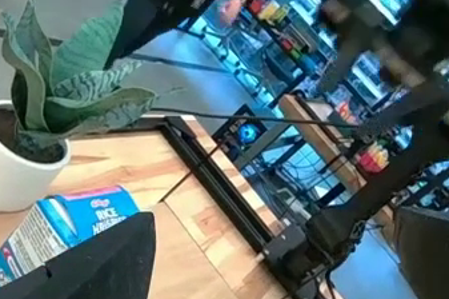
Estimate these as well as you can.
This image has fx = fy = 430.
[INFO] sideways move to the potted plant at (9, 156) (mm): 227 left
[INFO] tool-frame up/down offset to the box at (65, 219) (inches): 2.8 down
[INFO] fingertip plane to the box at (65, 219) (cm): 13.8
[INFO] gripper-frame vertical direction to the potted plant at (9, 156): down
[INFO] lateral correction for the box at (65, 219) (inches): 4.5 left
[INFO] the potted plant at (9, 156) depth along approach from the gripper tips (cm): 29.0
